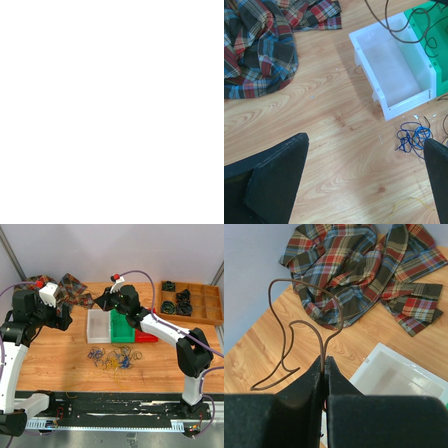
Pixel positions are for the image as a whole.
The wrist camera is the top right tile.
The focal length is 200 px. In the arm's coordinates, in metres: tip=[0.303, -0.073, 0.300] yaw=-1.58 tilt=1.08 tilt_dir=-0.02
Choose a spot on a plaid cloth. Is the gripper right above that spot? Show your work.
Plaid cloth: at (225, 47)
Going straight down, the gripper lands at: (362, 149)
Gap right in the image ≈ -0.277 m
Gap up in the image ≈ 0.192 m
Image right, in the arm's axes = (cos(yaw), sin(yaw)) = (cos(-1.58), sin(-1.58)) = (-0.009, -1.000)
Image up, in the arm's axes = (-sin(yaw), cos(yaw)) = (1.000, -0.009)
Move = gap right × image right + gap up × image up = -0.277 × (-0.009, -1.000) + 0.192 × (1.000, -0.009) = (0.194, 0.275) m
Target = tip + move = (0.303, -0.073) + (0.194, 0.275) = (0.497, 0.202) m
Length of the move = √(0.194² + 0.275²) = 0.337 m
Lined up (within 0.02 m)? 0.337 ≥ 0.02, so no
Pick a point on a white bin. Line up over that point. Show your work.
White bin: at (398, 75)
Going straight down, the gripper lands at: (362, 149)
Gap right in the image ≈ 0.078 m
Gap up in the image ≈ 0.169 m
Image right, in the arm's axes = (cos(yaw), sin(yaw)) = (cos(-1.58), sin(-1.58)) = (-0.009, -1.000)
Image up, in the arm's axes = (-sin(yaw), cos(yaw)) = (1.000, -0.009)
Move = gap right × image right + gap up × image up = 0.078 × (-0.009, -1.000) + 0.169 × (1.000, -0.009) = (0.168, -0.080) m
Target = tip + move = (0.303, -0.073) + (0.168, -0.080) = (0.471, -0.153) m
Length of the move = √(0.168² + (-0.080)²) = 0.186 m
Lined up already (within 0.02 m)? 0.186 ≥ 0.02, so no
